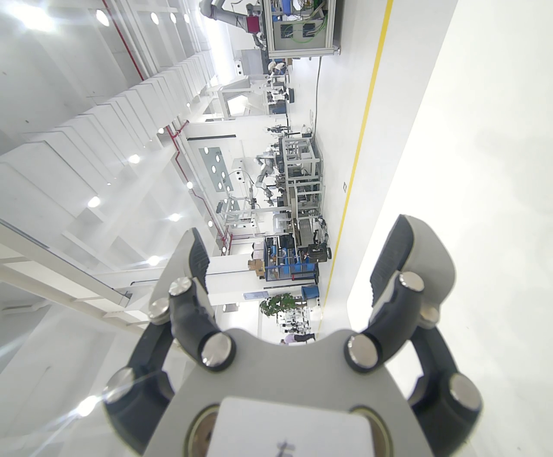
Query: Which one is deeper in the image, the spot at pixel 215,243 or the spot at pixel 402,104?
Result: The spot at pixel 215,243.
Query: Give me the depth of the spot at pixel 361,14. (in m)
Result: Approximately 1.88 m.
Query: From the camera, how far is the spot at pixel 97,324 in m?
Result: Approximately 4.21 m.
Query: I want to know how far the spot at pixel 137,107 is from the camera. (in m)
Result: Approximately 3.48 m.
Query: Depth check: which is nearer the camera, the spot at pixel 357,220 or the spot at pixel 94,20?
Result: The spot at pixel 357,220.
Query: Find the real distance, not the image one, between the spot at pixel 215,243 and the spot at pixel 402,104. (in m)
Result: Approximately 7.21 m.
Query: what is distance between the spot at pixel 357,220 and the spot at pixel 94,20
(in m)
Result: Approximately 5.57 m.
